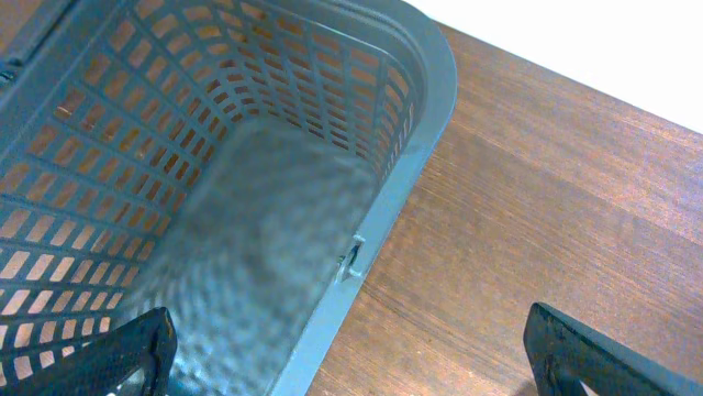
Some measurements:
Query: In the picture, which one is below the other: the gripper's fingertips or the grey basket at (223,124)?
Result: The gripper's fingertips
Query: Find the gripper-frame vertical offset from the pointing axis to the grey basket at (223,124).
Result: Down: 49 mm
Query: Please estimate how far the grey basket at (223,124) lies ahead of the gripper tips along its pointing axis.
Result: 403 mm
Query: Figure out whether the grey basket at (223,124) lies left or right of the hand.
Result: Left
